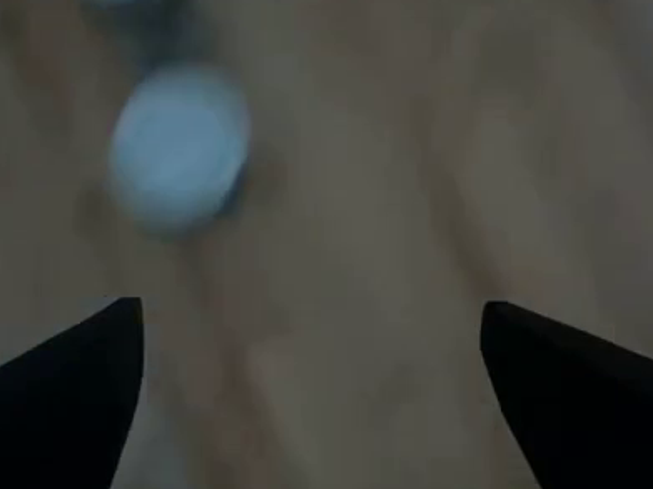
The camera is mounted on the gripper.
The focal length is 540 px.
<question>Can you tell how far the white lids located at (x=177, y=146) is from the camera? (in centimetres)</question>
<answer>Looks like 17.9 centimetres.</answer>
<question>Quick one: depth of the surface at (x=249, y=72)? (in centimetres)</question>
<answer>I'd estimate 28.9 centimetres.</answer>
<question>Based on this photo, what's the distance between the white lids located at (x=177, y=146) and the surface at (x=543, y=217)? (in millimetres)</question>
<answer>Straight line: 218 millimetres.</answer>
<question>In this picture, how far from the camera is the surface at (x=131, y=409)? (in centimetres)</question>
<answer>The camera is 9.6 centimetres from the surface at (x=131, y=409).</answer>
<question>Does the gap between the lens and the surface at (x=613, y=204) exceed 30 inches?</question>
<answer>no</answer>
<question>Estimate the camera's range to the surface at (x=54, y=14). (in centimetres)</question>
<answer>It's about 27.2 centimetres away.</answer>
